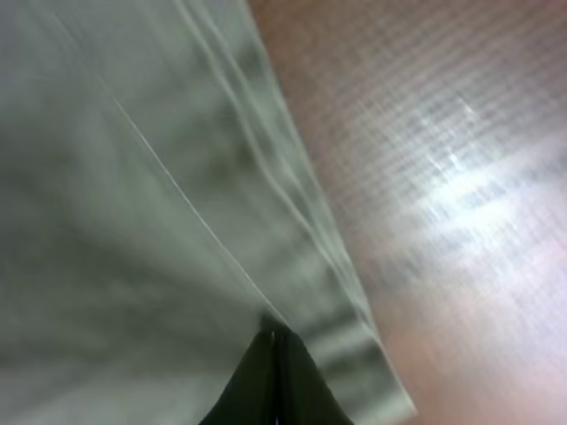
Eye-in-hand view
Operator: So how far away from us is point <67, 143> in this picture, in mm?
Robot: Roughly 73 mm
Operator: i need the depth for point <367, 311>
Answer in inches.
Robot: Roughly 4.2 in
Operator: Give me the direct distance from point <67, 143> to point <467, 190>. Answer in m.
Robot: Roughly 0.091 m
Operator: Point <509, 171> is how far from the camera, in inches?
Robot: Roughly 3.8 in
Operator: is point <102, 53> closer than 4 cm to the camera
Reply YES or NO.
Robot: NO
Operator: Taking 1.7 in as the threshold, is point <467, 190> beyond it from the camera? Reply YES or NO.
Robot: YES
